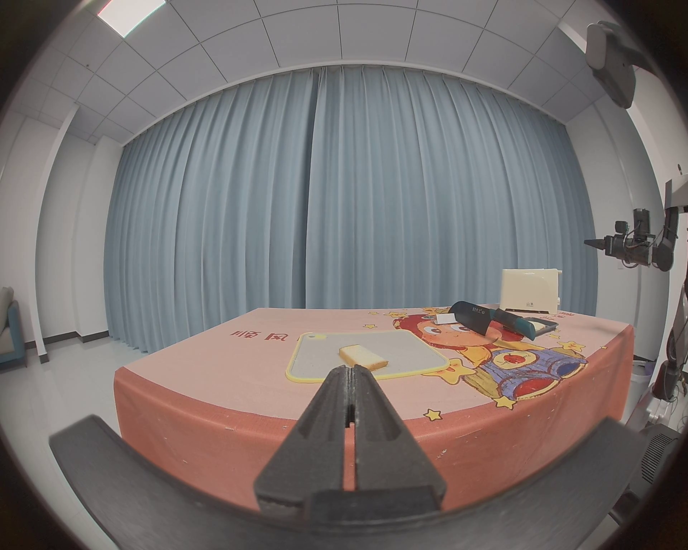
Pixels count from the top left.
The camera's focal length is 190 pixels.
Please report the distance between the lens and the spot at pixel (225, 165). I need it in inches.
Maybe 49.2 in.
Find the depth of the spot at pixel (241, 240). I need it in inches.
It's roughly 49.1 in from the lens.
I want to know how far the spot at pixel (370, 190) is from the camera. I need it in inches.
Roughly 46.7 in.
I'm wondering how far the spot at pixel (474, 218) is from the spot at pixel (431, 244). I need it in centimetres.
It comes to 43.4 cm.
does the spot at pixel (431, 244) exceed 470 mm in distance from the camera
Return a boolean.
True
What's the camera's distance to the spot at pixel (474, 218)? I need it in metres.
1.175 m.
